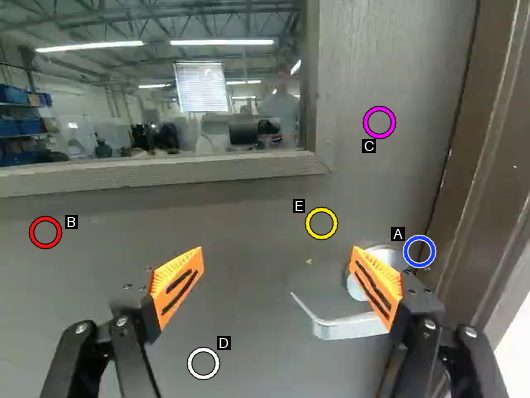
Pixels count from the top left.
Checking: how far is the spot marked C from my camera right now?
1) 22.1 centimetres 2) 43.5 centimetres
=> 1
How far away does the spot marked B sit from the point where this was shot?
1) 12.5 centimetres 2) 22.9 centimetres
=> 2
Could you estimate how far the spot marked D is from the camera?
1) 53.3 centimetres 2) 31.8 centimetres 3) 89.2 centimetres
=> 2
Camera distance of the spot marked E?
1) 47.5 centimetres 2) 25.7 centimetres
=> 2
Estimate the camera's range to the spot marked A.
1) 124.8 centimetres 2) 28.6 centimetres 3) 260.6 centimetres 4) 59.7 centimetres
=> 2
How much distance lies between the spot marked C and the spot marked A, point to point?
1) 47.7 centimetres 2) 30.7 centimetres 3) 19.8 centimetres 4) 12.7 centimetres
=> 3
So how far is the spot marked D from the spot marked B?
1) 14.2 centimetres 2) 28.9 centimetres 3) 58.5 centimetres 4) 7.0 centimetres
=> 2
